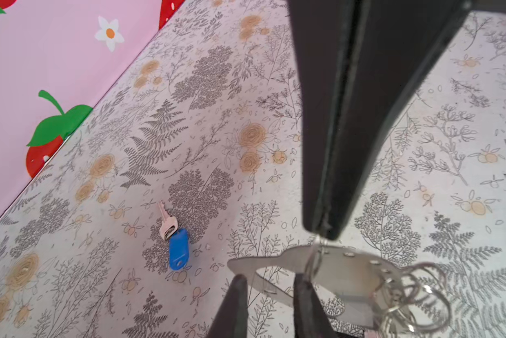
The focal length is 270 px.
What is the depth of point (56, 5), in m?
0.479
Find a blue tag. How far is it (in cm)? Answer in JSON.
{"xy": [178, 240], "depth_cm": 31.0}
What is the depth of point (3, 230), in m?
0.391
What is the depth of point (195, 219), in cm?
32.8
